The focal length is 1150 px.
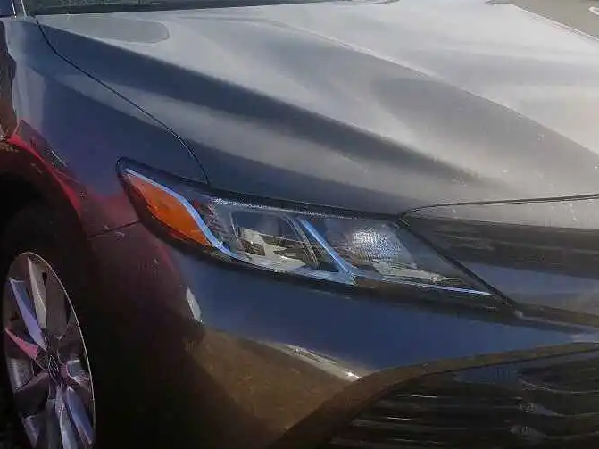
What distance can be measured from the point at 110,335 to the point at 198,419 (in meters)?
0.26

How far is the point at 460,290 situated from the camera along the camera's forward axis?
1.87 meters

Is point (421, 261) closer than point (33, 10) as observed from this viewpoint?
Yes

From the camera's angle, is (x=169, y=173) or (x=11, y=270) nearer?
(x=169, y=173)

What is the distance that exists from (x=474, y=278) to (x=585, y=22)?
1.34 m

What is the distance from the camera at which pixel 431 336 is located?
6.04ft

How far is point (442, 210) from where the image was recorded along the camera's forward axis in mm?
1915

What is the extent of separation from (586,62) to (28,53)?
124 centimetres

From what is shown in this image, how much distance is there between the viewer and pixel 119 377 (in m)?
2.12

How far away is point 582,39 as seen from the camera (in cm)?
277

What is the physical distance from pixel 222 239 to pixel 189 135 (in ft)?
0.77

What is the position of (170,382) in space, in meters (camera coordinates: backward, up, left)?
(-2.01, -0.28, 0.23)

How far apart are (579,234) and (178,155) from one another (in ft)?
2.32

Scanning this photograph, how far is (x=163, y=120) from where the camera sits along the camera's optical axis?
2.12m

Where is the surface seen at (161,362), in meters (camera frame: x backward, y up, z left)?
(-2.01, -0.24, 0.24)

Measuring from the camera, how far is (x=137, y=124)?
2.13m

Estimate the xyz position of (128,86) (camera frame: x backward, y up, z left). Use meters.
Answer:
(-2.26, 0.27, 0.34)

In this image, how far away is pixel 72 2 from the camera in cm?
270

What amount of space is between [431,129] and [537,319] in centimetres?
44

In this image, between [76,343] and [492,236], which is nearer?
[492,236]

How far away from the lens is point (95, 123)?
2197mm
